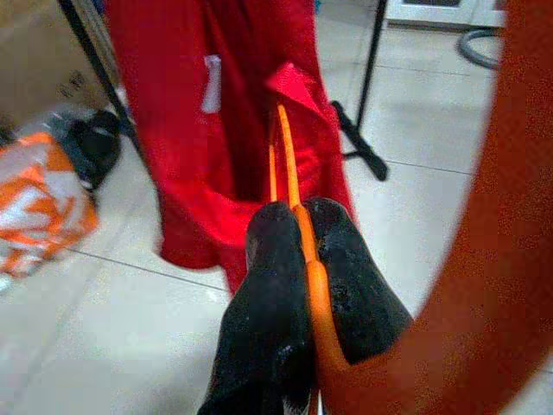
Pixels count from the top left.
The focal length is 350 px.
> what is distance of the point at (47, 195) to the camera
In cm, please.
80.0 cm
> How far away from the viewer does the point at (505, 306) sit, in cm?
5.7 cm
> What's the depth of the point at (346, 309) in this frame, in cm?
6.2 cm
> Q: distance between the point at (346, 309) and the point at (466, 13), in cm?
152.9 cm
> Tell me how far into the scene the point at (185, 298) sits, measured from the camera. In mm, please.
839 mm
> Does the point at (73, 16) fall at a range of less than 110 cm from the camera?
yep
